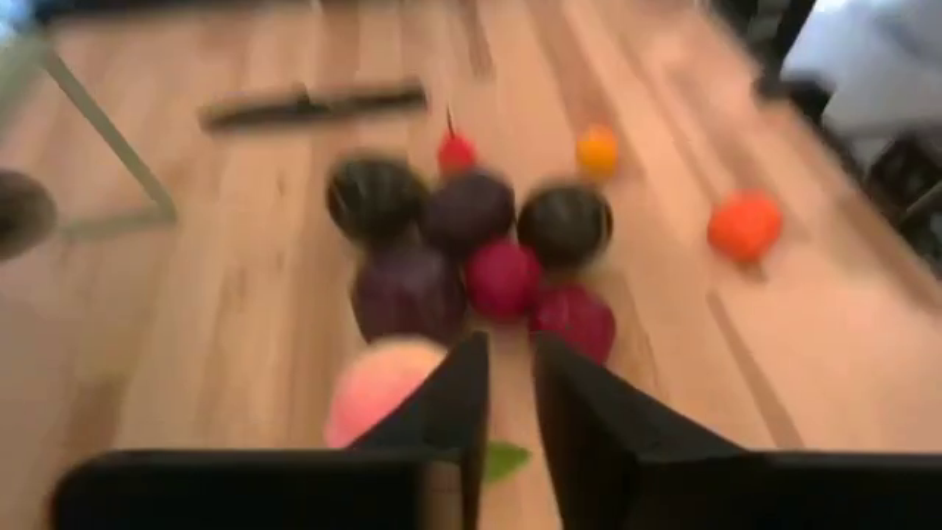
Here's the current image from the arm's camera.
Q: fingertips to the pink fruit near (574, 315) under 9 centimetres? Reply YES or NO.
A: NO
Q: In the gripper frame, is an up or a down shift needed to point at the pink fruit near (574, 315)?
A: down
